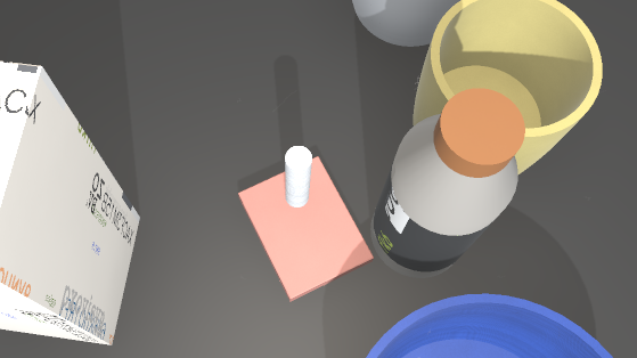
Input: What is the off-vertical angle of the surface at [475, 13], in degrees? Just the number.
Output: 0
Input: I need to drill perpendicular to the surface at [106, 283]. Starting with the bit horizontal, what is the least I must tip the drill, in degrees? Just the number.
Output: 0
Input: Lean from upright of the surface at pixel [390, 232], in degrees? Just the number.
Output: 0
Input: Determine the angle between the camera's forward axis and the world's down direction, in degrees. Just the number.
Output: 20
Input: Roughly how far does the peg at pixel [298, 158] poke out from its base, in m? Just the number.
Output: 0.06
